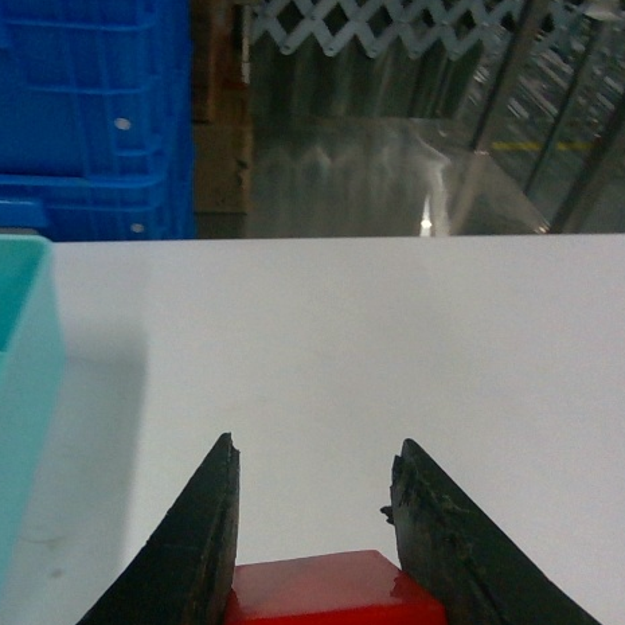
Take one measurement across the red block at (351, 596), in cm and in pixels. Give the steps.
True size ≈ 3.1 cm
Edges: (230, 596), (430, 596)
Apparent size = 430 - 230 = 200 px
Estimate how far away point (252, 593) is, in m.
0.082
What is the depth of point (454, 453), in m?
0.372
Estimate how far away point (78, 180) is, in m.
0.494
